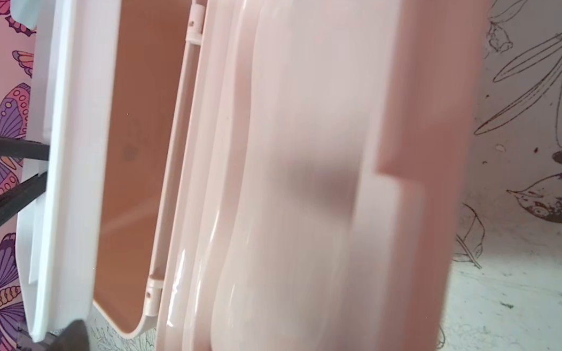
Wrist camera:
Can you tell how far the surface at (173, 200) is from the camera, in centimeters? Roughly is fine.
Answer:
19
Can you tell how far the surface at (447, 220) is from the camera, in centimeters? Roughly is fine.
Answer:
6
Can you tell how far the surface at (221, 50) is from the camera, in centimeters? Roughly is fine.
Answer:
16
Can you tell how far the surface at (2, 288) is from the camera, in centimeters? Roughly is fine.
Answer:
67
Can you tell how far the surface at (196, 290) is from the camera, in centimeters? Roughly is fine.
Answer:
17
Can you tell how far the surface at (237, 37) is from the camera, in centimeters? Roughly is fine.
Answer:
15
